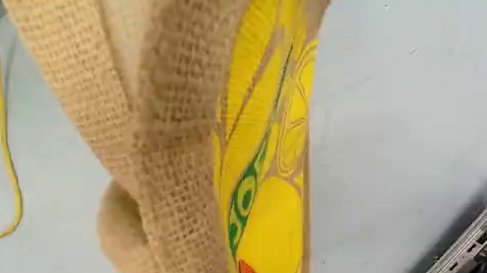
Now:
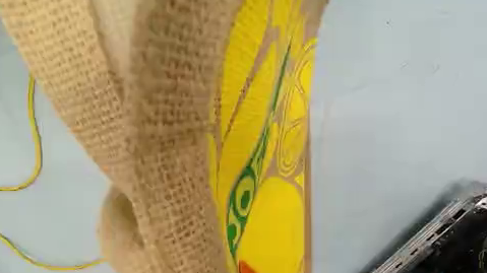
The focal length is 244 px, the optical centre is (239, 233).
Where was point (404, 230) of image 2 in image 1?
[435, 241]
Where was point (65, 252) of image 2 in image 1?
out of view
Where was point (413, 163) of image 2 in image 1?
[437, 163]
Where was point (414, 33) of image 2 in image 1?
[419, 15]
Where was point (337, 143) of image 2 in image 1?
[343, 150]
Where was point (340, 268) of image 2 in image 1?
out of view
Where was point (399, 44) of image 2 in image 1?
[403, 28]
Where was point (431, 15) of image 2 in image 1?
out of view
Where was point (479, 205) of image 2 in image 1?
out of view
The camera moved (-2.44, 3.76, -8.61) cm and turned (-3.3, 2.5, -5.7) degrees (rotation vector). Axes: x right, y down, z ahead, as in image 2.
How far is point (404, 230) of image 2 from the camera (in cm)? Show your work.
In image 1: (435, 241)
Lens distortion: small
With the camera's turn undone = (435, 241) rotated by (3.3, -2.5, 5.7) degrees = (417, 245)
Disparity in y = 245 - 230 = 15 px
Pixels from centre = 245 - 233 = 12 px
Depth = (focal length * move down - pixels from centre * move ahead) / disparity = (244 * 3.76 - 12 * (-8.61)) / 15 = (917.44 - (-103.32)) / 15 = 1020.76 / 15 = 68.1 cm
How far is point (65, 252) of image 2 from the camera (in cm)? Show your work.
In image 1: out of view, so can't triangulate
Depth ≈ 80.2 cm
